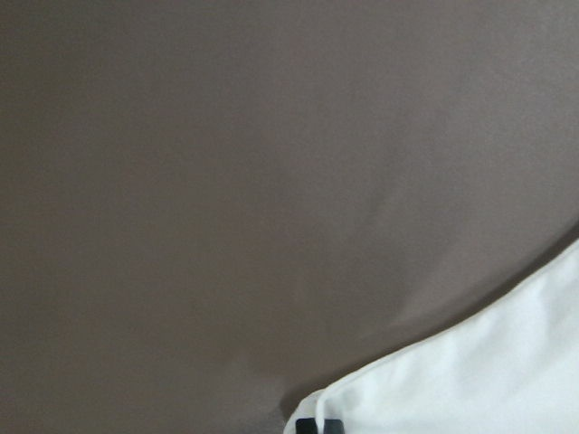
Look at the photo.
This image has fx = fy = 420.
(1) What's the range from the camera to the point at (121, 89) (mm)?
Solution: 152 millimeters.
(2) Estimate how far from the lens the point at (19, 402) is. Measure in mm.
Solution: 153 millimeters.
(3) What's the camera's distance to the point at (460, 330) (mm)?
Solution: 163 millimeters.
